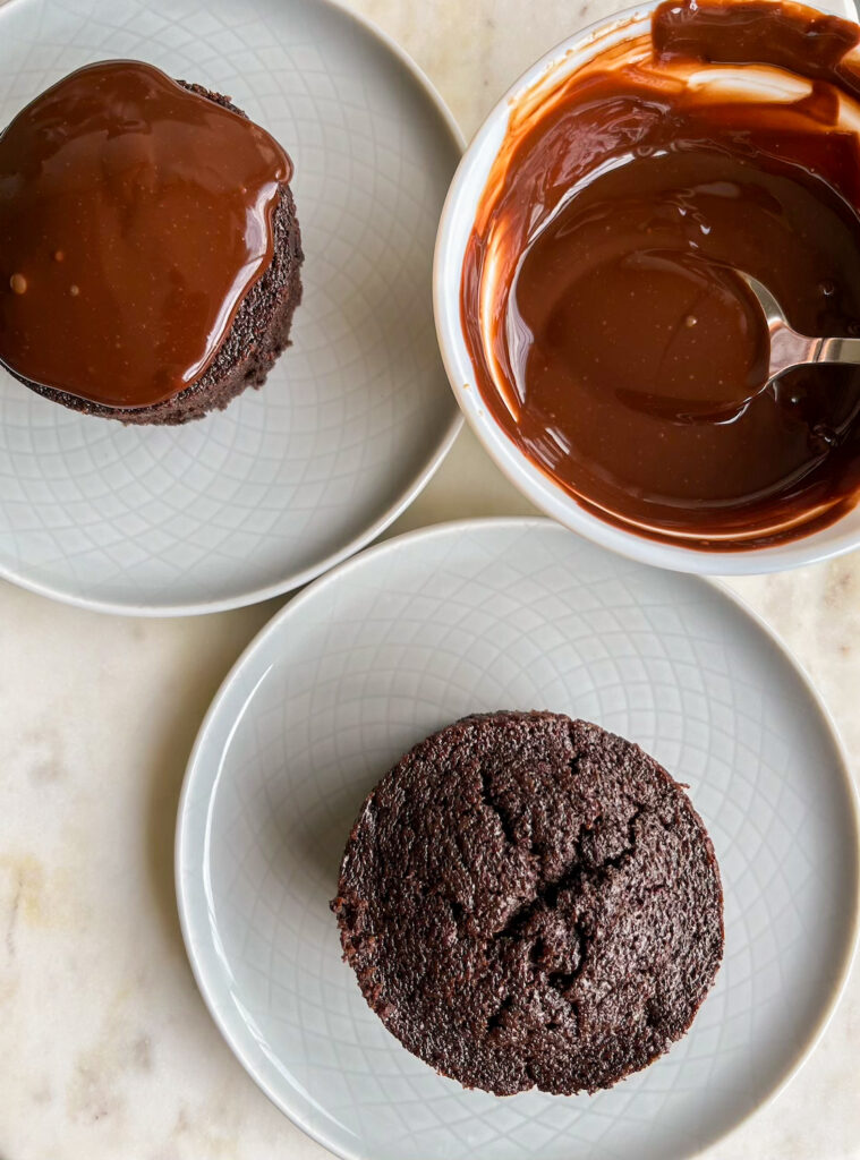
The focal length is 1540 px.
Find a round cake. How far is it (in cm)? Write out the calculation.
Location: (530, 904)
Edges: (384, 778), (683, 1032)
Apparent size = sqrt((683 - 384)**2 + (1032 - 778)**2) = 392 px
Actual size ~ 9.0 cm
Depth = focal length * actual size / apparent size = 1540 * 9.0 / 392 = 35.4 cm
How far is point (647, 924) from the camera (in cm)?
35.0
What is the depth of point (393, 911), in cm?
35.7
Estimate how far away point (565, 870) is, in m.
0.349
